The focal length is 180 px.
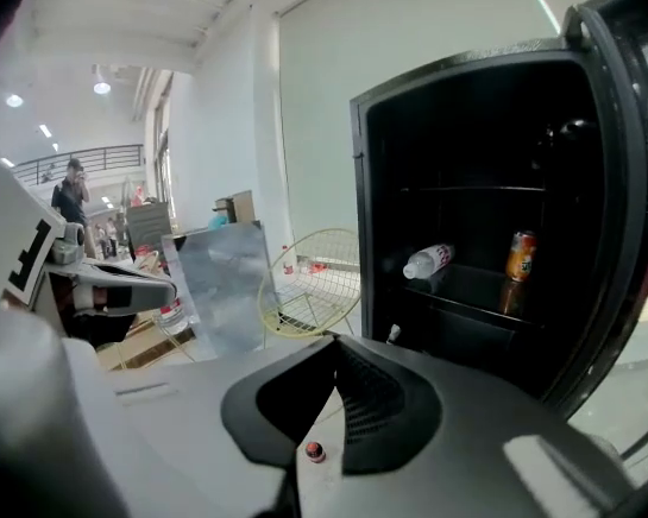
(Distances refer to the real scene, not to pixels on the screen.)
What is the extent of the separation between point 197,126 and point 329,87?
1.516m

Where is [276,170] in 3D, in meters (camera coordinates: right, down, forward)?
(-0.329, -0.596, 1.117)

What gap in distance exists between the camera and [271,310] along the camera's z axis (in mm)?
1203

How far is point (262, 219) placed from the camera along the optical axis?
111.5cm

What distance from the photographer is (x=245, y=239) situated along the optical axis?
3.429 ft

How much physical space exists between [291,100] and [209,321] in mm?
1495

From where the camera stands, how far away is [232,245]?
98.0 cm

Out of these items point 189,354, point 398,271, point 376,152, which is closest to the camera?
point 376,152

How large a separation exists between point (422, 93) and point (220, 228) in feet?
3.364

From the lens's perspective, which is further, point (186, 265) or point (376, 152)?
point (186, 265)

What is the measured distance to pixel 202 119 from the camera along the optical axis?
4.264 ft

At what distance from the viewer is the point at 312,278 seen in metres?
1.159

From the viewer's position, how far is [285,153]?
1137 millimetres

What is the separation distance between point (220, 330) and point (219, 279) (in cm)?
30.0

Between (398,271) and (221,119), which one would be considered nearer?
(398,271)

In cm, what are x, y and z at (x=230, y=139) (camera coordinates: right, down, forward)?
(-72.3, -88.6, 111.0)

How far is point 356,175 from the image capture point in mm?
293

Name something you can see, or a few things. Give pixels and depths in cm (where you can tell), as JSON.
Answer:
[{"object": "open fridge", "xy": [359, 187], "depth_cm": 29.6}, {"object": "fridge door", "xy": [629, 164]}, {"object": "clear water bottle", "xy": [428, 263]}, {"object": "soda can", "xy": [520, 256]}]
